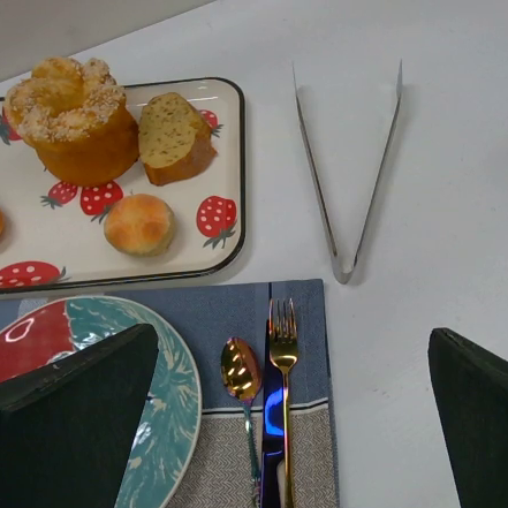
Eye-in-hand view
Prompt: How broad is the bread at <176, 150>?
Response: approximately 7.8 cm

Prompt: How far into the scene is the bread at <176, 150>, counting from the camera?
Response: approximately 47.3 cm

